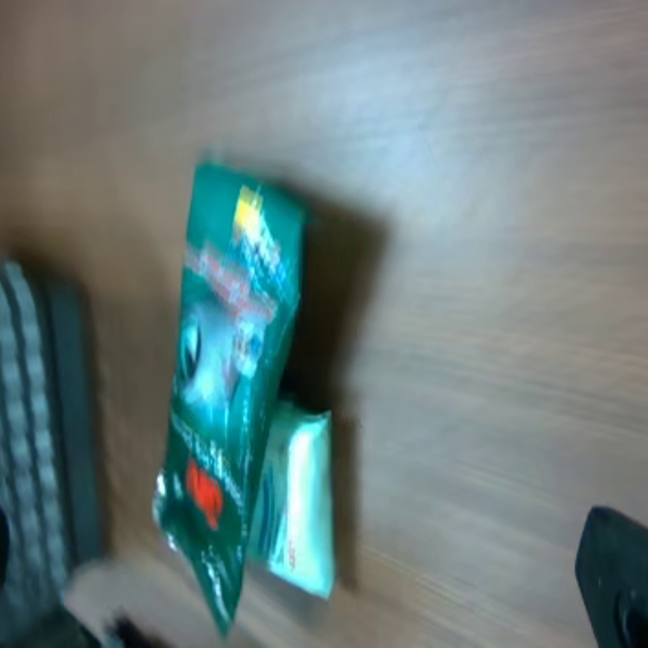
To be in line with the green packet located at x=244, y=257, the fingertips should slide 2.9 cm to the left.
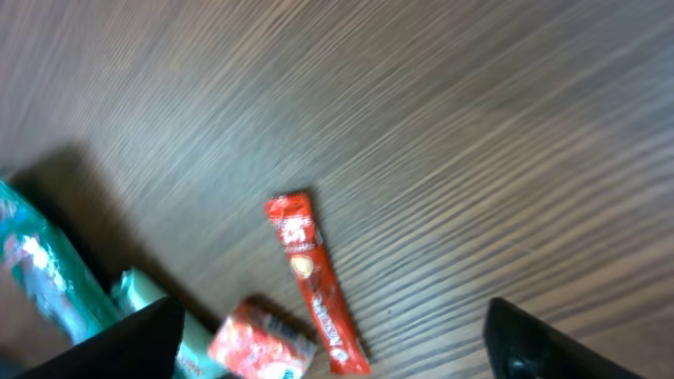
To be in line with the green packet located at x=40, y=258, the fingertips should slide 22.7 cm to the left.
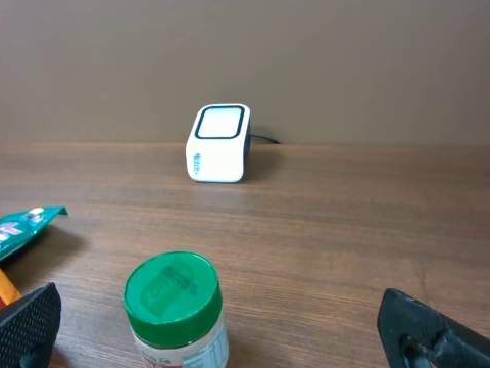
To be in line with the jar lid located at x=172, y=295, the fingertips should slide 3.1 cm to the left.
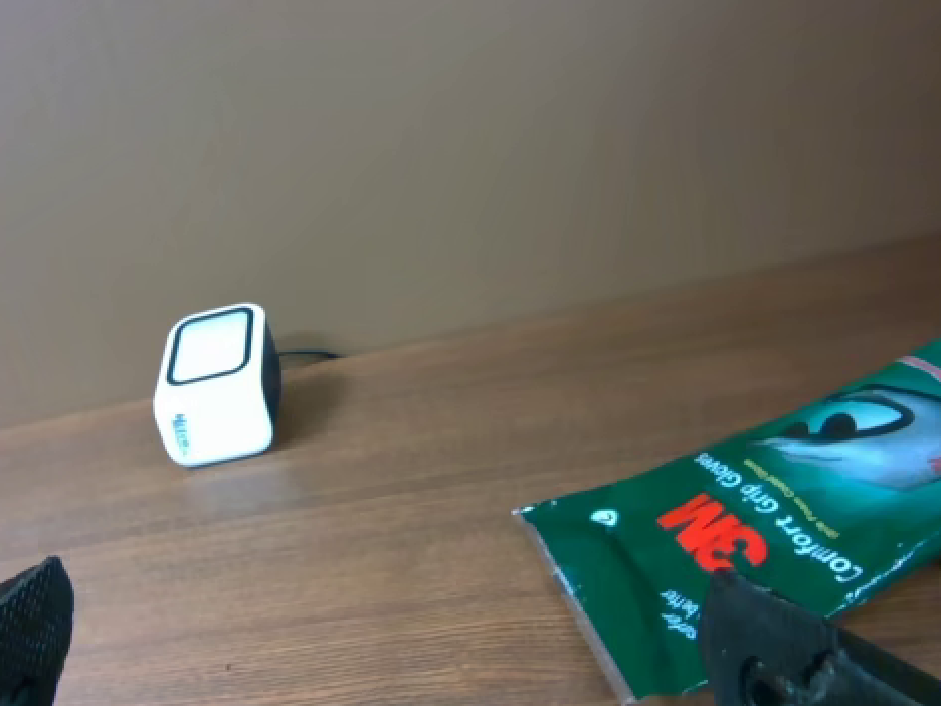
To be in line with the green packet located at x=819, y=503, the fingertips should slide 20.1 cm to the right.
